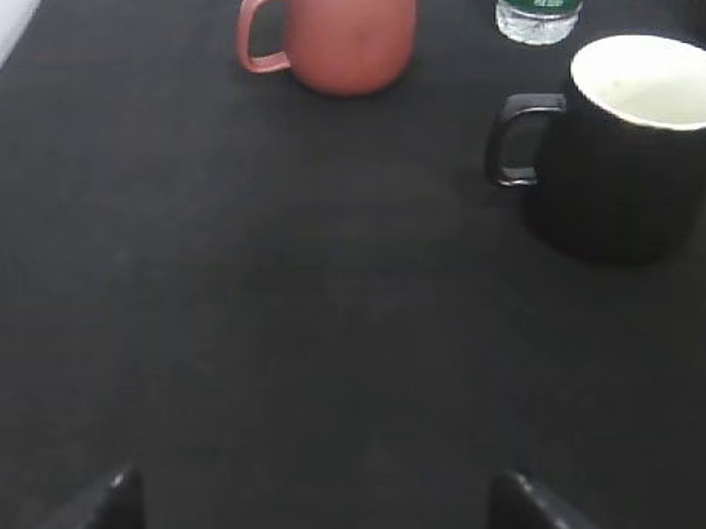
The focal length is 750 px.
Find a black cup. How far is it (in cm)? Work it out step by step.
Location: (634, 148)
Edge pixels: (562, 249), (650, 36)
Size in pixels = √((650 - 562)² + (249 - 36)²) = 230 px
Actual size ≈ 11.8 cm
Distance = focal length × actual size / size in pixels = 750 × 11.8 / 230 = 38.5 cm
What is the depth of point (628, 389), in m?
0.340
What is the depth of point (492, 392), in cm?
33.9
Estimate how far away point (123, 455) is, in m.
0.318
